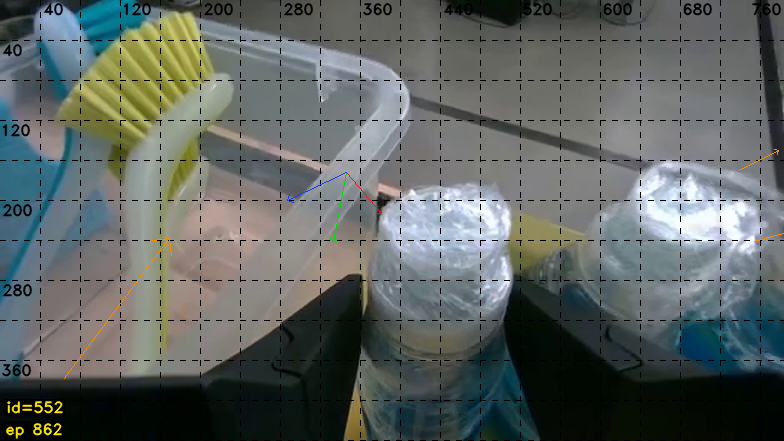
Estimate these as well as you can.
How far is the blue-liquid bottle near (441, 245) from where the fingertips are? Something like 2.7 centimeters.
